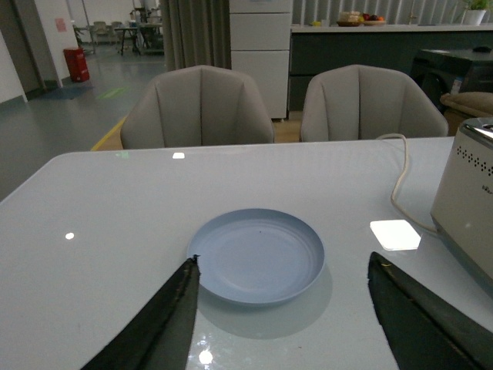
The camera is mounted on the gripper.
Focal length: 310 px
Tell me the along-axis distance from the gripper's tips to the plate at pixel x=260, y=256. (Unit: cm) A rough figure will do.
Approximately 27 cm
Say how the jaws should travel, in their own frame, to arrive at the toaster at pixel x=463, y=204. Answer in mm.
Right: 298 mm / down: 164 mm / forward: 285 mm
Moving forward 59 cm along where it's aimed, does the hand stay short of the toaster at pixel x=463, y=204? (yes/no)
No
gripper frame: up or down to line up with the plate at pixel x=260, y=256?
Down
